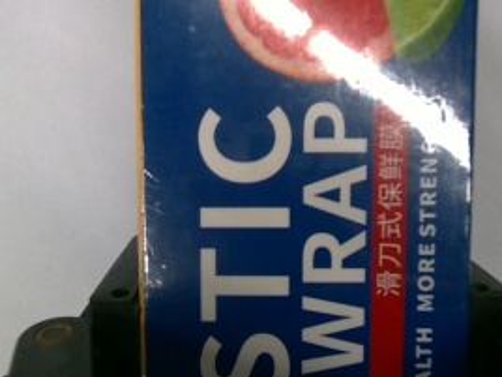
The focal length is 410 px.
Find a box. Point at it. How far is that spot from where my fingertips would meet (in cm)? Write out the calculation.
Where the fingertips would meet: pixel (278, 248), depth ≈ 11.2 cm
Box: pixel (306, 96), depth ≈ 5.8 cm
Forward = object depth − fingertip depth = 5.8 − 11.2 = -5.4 cm
Right of the fingertips ≈ 0.0 cm
Down from the fingertips ≈ -2.5 cm
Straight-line distance = √(forward² + right² + down²) = √((-5.4)² + 0.0² + (-2.5)²) = 6.0 cm
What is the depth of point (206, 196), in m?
0.060
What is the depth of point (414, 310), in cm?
6.0
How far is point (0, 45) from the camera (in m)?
0.120
